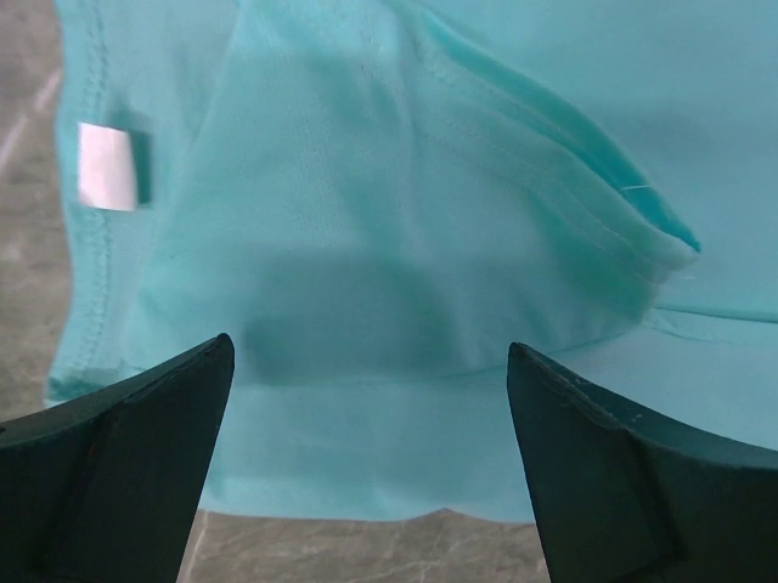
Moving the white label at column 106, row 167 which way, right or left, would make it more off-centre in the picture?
Left

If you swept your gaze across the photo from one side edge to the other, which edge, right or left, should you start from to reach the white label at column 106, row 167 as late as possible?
Right

